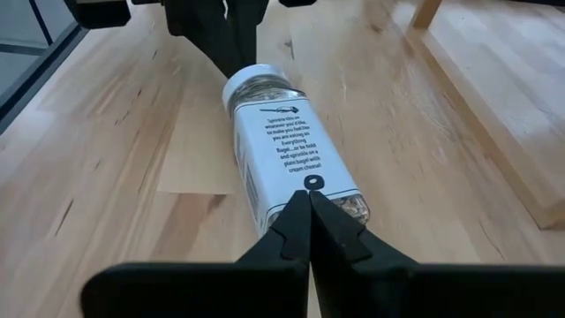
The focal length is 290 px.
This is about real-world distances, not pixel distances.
Distance between point (521, 214) and point (124, 173) please
Answer:
Approx. 0.223 metres
depth of point (521, 214)
Answer:
Approx. 0.164 metres
Where along the depth axis is point (511, 252), counting from the camera?
Answer:
Approx. 0.148 metres
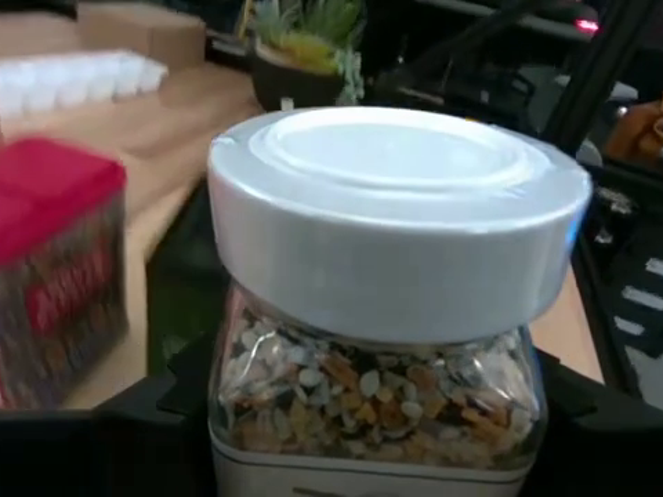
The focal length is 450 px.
Distance between point (607, 418) and point (69, 279) please
Answer:
Approx. 0.146 metres
depth of point (184, 37)
Answer:
Approx. 0.523 metres
Where along the depth axis is point (194, 24), counting from the camera?
Answer:
Approx. 0.540 metres
